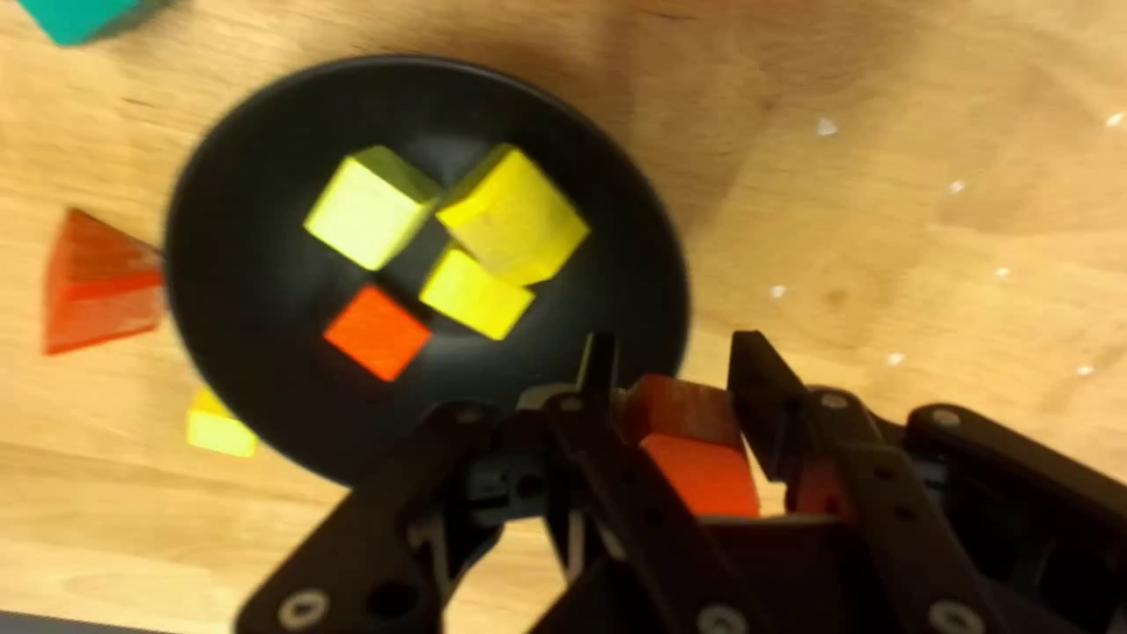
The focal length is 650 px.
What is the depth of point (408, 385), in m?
0.286
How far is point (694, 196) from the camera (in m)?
0.261
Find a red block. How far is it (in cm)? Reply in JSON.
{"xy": [704, 476], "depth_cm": 13.7}
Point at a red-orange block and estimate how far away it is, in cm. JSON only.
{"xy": [378, 333], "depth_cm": 26.6}
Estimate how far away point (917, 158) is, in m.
0.255
